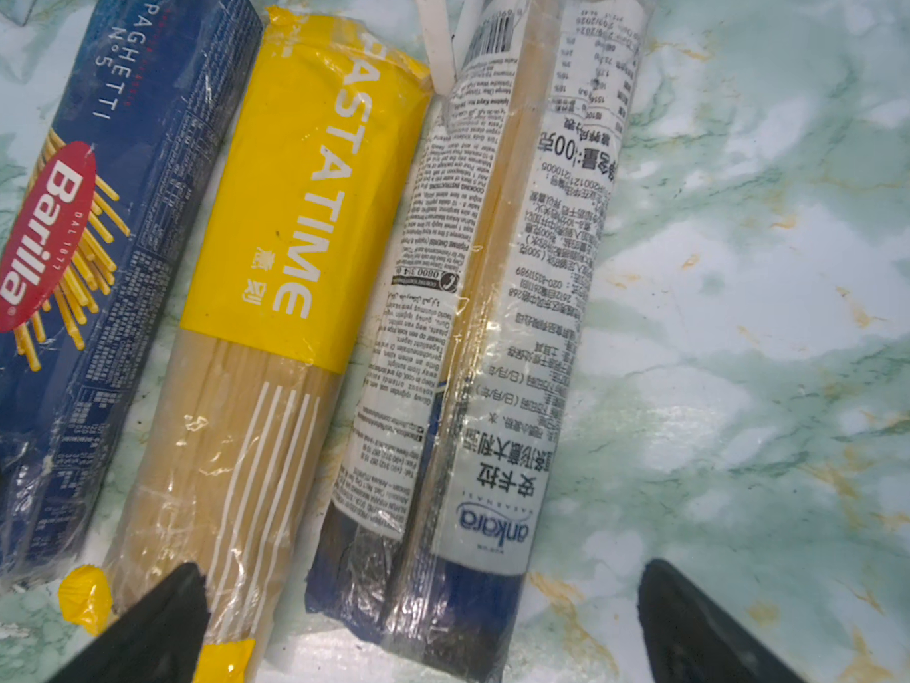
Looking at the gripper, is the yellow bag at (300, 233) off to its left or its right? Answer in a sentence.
With the gripper as reference, the yellow bag at (300, 233) sits to the left.
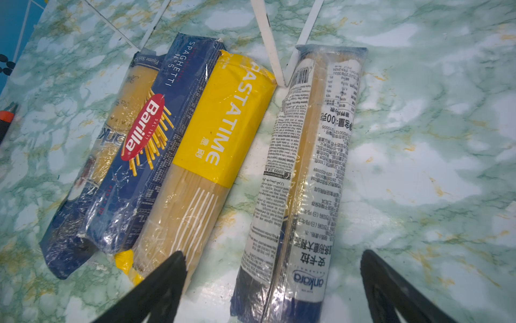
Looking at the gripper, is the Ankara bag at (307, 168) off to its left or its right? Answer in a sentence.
With the gripper as reference, the Ankara bag at (307, 168) sits to the right.
